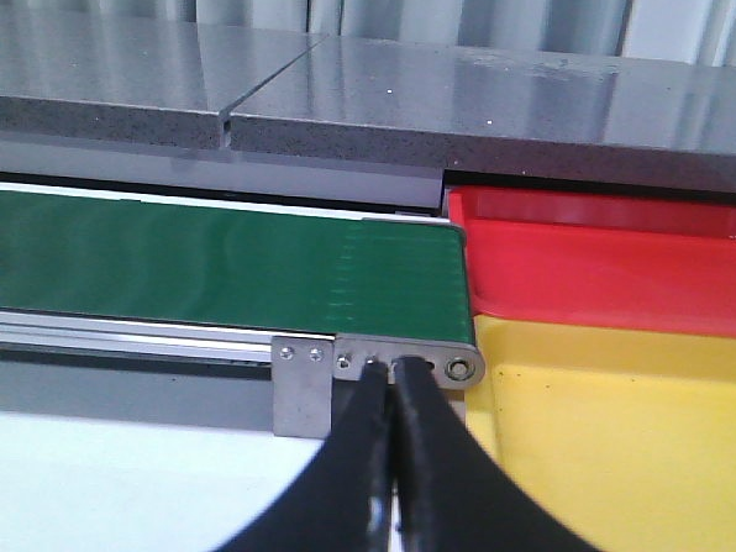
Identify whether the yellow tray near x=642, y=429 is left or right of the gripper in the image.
right
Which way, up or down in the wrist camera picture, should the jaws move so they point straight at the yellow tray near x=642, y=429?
down
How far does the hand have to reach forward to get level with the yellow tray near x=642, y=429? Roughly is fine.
8 in
